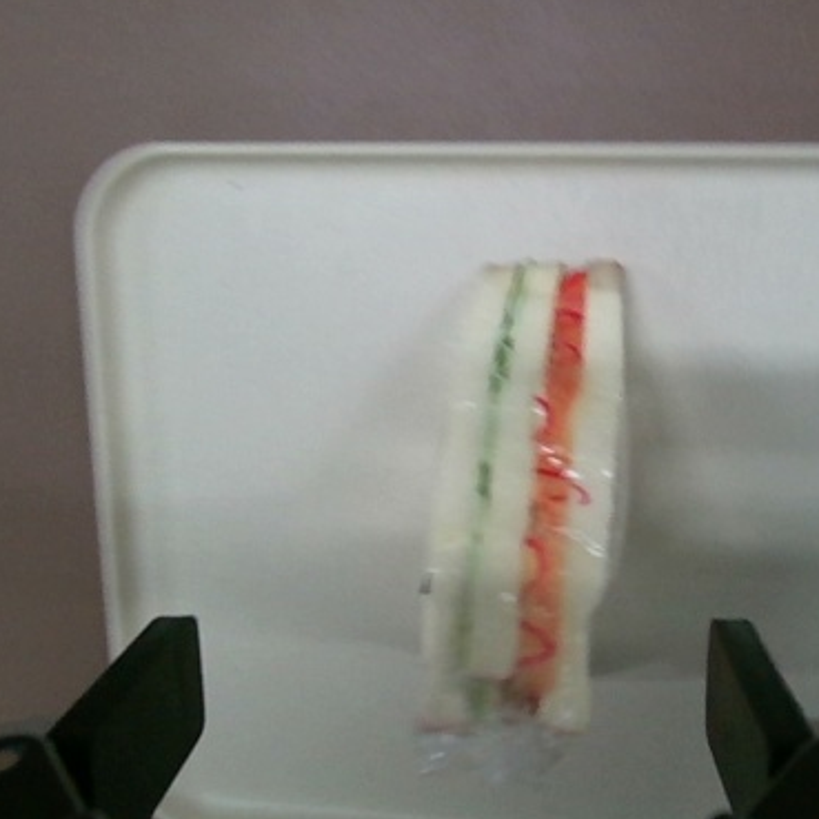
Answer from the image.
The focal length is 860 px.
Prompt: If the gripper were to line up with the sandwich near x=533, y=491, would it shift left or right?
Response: Right for the sandwich near x=533, y=491.

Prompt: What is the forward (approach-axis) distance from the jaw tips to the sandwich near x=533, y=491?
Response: The sandwich near x=533, y=491: 3.0 inches.

